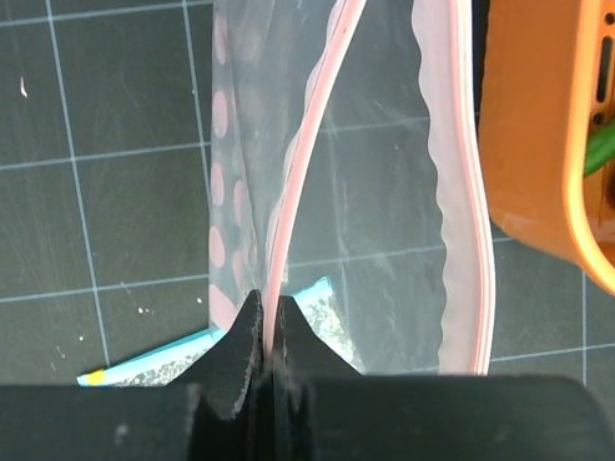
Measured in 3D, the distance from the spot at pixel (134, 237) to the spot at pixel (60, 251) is 6.2cm.
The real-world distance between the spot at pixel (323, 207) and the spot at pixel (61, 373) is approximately 26.4cm.
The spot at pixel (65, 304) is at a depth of 39.6cm.
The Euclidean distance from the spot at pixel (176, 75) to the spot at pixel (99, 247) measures 15.3cm.
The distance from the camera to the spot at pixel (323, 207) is 40.8cm.
